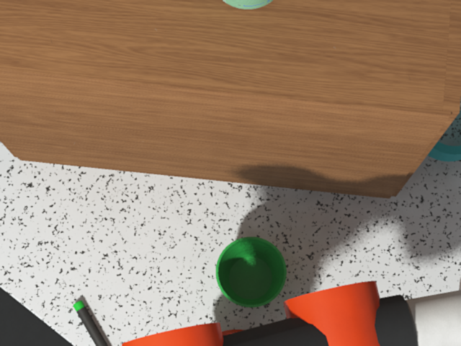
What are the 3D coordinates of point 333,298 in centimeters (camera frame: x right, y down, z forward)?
(10.4, 12.6, 126.5)

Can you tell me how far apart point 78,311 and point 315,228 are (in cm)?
32.3

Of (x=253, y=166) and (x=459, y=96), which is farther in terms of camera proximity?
(x=253, y=166)

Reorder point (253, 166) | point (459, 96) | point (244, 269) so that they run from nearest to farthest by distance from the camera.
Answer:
1. point (459, 96)
2. point (253, 166)
3. point (244, 269)

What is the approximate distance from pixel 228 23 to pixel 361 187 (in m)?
0.46

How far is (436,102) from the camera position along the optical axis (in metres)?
1.18

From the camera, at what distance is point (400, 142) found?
1309 millimetres

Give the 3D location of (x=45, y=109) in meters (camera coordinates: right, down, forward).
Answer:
(-0.196, -0.067, 1.333)

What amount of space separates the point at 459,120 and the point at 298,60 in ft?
1.76

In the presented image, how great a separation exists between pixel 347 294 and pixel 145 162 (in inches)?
15.98

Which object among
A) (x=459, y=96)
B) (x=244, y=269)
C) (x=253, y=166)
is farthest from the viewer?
(x=244, y=269)

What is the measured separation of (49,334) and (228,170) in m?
0.84

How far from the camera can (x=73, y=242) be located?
1.64 metres

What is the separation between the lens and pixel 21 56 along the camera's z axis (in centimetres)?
118.5

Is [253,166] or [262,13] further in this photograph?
[253,166]

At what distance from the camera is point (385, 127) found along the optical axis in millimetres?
1248

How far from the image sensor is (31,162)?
165.7 centimetres

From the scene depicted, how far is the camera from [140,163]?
5.199ft

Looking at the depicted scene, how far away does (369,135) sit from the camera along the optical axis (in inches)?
50.82

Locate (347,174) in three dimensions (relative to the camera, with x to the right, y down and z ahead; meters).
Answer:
(0.140, 0.002, 1.514)

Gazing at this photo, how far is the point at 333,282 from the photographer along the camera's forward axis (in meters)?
1.63

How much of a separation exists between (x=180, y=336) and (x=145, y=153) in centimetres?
36.8
